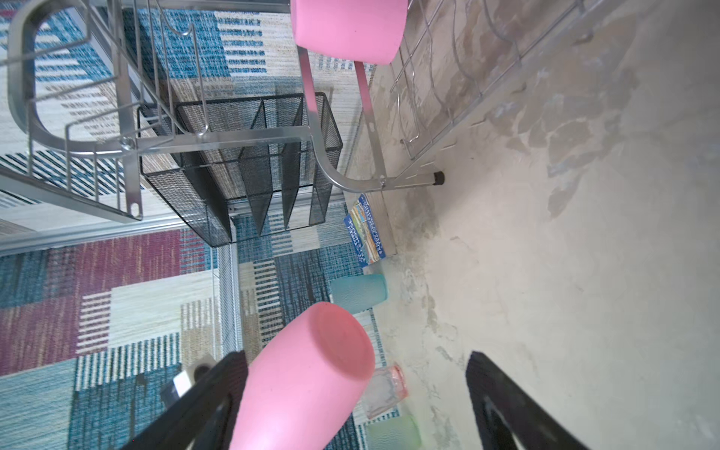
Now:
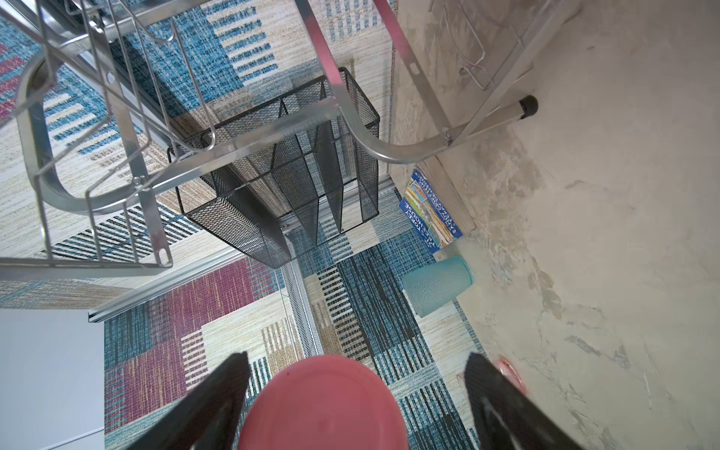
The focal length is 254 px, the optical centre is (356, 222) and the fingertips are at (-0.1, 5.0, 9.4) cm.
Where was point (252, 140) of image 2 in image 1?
[233, 138]
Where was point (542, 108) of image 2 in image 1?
[446, 182]
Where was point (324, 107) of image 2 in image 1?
[298, 132]
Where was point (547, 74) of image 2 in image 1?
[450, 163]
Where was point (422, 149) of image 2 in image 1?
[365, 185]
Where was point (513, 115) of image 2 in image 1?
[427, 181]
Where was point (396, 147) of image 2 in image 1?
[346, 179]
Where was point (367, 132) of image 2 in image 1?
[328, 159]
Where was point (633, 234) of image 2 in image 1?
[476, 278]
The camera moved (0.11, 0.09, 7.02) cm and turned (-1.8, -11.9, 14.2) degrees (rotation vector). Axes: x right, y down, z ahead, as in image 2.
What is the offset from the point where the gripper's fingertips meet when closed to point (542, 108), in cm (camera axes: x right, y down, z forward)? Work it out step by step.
Same point in image 1: (446, 182)
Lens distortion: small
With the camera's turn undone = (446, 182) rotated by (1.8, 11.9, -14.2) degrees = (496, 139)
Disparity in x = 496 - 542 = -46 px
Pixels from centre = 496 - 356 = 140 px
Depth = (focal length · move right - pixels from centre · move ahead) / disparity = (254 · 0.11 - 140 · 7.02) / (-46) = (27.94 - 982.8) / (-46) = -954.86 / (-46) = 20.8 cm
Right of the camera ≈ 15.4 cm
Down from the camera ≈ -8.8 cm
Offset = (right, down, depth) - fingertips = (15.4, -8.8, 20.8) - (-0.1, 5.0, 9.4) = (15.5, -13.8, 11.4) cm
Between the fingers? no
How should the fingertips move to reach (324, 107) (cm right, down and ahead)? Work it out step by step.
Same point in image 1: (298, 132)
Lens distortion: small
With the camera's turn undone = (298, 132) rotated by (1.8, 11.9, -14.2) degrees = (330, 136)
Disparity in y = 136 - 107 = 29 px
Pixels from centre = 136 - 222 = -86 px
Depth = (focal length · move down - pixels from centre · move ahead) / disparity = (254 · 0.09 - (-86) · 7.02) / 29 = (22.86 - (-603.72)) / 29 = 626.58 / 29 = 21.6 cm
Right of the camera ≈ -2.7 cm
Down from the camera ≈ -9.1 cm
Offset = (right, down, depth) - fingertips = (-2.7, -9.1, 21.6) - (-0.1, 5.0, 9.4) = (-2.6, -14.1, 12.2) cm
Between the fingers? no
